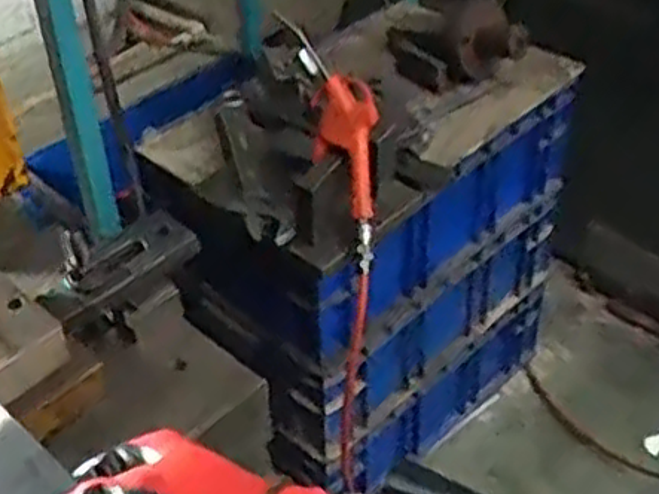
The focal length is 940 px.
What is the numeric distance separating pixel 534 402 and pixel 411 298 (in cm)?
41.7

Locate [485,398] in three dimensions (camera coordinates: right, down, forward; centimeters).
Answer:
(24.8, 24.0, 150.9)

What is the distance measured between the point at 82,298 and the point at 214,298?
533 mm

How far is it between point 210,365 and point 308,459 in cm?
63.0

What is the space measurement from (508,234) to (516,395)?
0.32 m

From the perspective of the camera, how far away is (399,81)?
126.0 cm

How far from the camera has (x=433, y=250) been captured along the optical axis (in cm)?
120.4

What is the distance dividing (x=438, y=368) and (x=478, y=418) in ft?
0.66

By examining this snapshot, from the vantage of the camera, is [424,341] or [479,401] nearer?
[424,341]

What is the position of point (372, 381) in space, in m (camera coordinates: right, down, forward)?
(0.056, 0.176, 1.236)

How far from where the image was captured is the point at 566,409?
5.011 feet

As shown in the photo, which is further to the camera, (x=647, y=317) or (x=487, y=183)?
(x=647, y=317)

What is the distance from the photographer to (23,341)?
568 mm

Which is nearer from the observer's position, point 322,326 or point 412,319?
point 322,326

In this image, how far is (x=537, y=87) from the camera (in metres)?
1.40

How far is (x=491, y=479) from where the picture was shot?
140.2 cm

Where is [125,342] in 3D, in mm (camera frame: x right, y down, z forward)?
(-139, 65, 635)

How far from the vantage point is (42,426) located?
22.09 inches

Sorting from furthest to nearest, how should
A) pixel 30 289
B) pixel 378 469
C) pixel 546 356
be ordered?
1. pixel 546 356
2. pixel 378 469
3. pixel 30 289

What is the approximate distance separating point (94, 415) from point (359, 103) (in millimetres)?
498

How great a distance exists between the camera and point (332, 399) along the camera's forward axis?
111.7 centimetres

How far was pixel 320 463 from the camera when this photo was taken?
1.23 m

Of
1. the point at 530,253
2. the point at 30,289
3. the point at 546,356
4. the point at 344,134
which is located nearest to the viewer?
the point at 30,289
